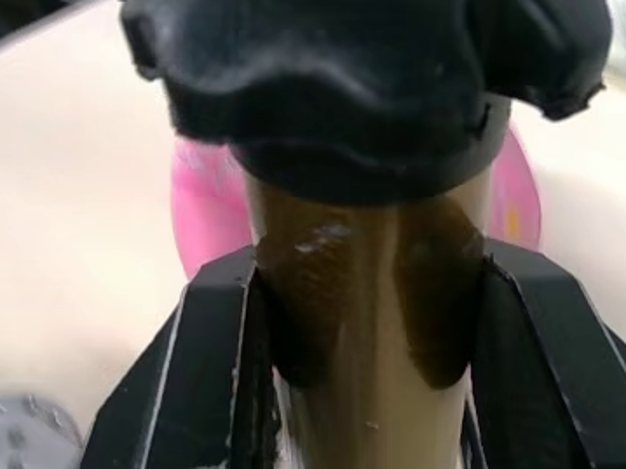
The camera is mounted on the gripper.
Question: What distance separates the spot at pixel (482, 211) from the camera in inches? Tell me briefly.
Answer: The depth of the spot at pixel (482, 211) is 3.0 inches.

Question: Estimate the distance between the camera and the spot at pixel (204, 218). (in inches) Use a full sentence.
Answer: Measured from the camera, the spot at pixel (204, 218) is 11.7 inches away.

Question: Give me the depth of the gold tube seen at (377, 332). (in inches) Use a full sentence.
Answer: In camera coordinates, the gold tube seen at (377, 332) has a depth of 3.1 inches.

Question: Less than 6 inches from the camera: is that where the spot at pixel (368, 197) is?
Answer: Yes.

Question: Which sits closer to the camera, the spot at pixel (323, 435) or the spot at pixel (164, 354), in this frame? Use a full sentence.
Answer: Comparing the spot at pixel (323, 435) with the spot at pixel (164, 354), the nearer to the camera is the spot at pixel (164, 354).

